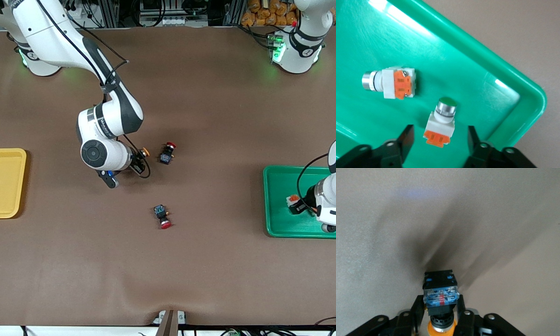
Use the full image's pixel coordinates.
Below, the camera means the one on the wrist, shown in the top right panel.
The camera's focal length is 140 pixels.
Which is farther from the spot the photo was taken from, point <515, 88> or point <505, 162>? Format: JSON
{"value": "point <515, 88>"}
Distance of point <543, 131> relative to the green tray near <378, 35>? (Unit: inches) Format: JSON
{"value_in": 11.1}
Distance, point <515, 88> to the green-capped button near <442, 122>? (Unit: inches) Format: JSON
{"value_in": 4.4}
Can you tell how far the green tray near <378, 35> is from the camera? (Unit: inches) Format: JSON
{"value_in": 7.0}
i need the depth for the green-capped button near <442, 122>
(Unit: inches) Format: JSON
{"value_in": 7.0}
